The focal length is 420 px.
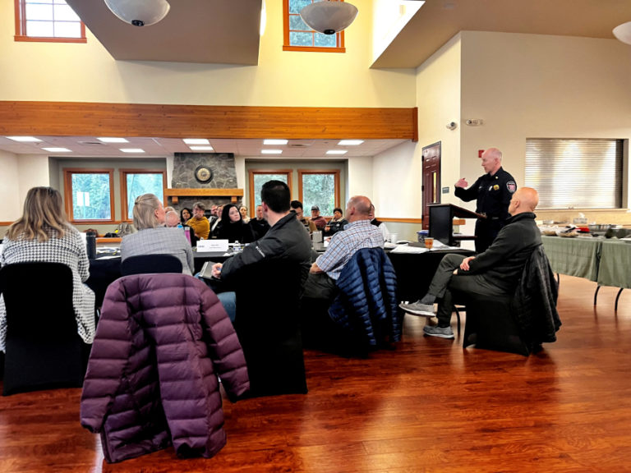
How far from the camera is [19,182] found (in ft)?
34.5

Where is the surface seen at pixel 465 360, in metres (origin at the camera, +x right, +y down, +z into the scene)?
(1.06, 0.87, 2.96)

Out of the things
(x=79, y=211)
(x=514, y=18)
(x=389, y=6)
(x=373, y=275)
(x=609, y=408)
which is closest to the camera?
(x=609, y=408)

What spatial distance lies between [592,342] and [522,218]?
49.9 inches

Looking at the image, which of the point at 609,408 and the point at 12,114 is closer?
the point at 609,408

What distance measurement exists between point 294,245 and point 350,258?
69 centimetres

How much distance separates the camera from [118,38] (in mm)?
6727

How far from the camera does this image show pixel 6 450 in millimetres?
1886

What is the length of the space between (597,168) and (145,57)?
317 inches

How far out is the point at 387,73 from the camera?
327 inches

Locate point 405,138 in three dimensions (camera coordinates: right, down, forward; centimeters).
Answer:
(181, -197, 841)

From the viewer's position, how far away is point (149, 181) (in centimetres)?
1166

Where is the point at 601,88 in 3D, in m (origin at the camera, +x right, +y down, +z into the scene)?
(4.56, -2.36, 6.66)

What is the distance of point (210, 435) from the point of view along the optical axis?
5.78ft

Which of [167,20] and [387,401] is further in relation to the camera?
[167,20]

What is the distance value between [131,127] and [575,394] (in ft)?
25.9

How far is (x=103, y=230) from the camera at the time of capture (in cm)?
1144

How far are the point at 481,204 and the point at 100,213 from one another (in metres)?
10.5

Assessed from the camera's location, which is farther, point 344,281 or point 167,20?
point 167,20

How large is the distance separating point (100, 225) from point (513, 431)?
1166 centimetres

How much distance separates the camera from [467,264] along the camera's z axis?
3.12m

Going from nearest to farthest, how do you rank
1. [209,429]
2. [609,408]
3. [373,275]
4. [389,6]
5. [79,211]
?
1. [209,429]
2. [609,408]
3. [373,275]
4. [389,6]
5. [79,211]

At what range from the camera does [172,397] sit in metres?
1.72
